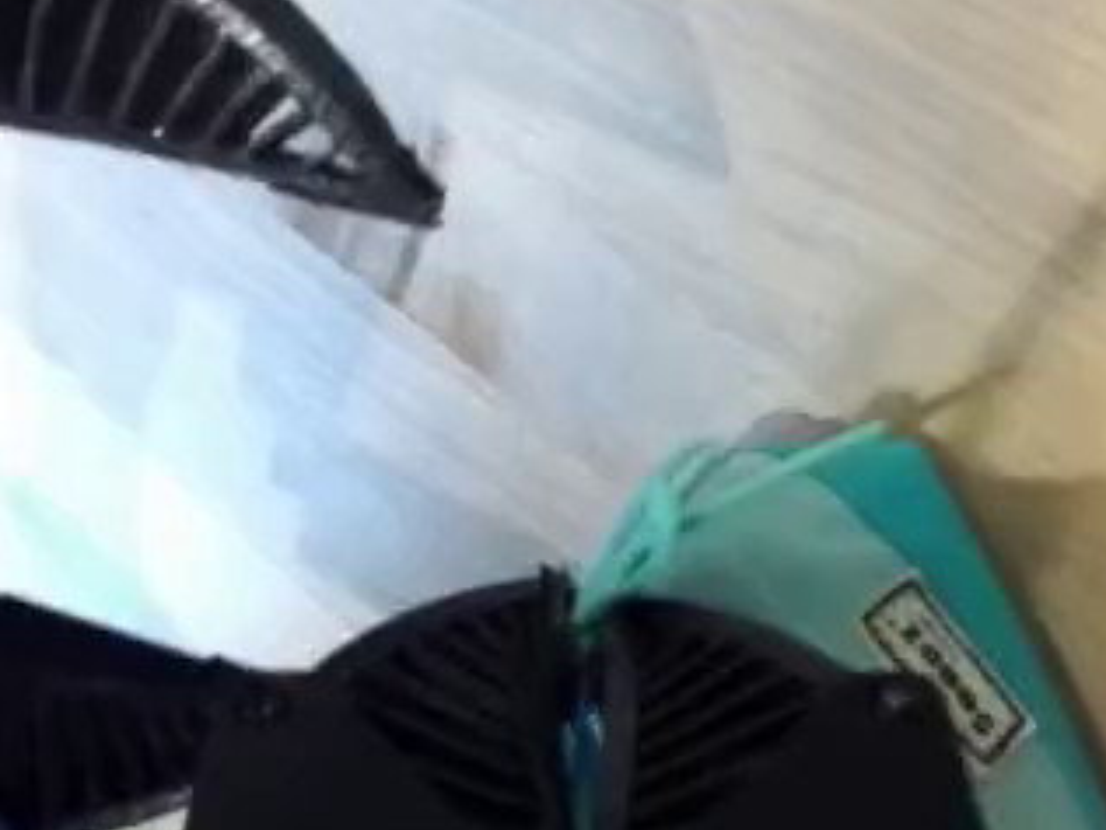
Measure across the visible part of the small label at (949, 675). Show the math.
True size ≈ 3.6 cm
Edges: (886, 593), (1008, 751)
Size in the image = sqrt((1008 - 886)^2 + (751 - 593)^2) = 200 px
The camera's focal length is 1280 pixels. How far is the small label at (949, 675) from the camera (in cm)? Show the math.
Distance from the camera = focal length * true size / size in the image = 1280 * 3.6 / 200 = 23.0 cm
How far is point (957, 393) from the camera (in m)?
0.25
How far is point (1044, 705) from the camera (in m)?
0.24
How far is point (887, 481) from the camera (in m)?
0.24
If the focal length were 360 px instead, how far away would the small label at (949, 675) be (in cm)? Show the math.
Distance from the camera = focal length * true size / size in the image = 360 * 3.6 / 200 = 6.5 cm
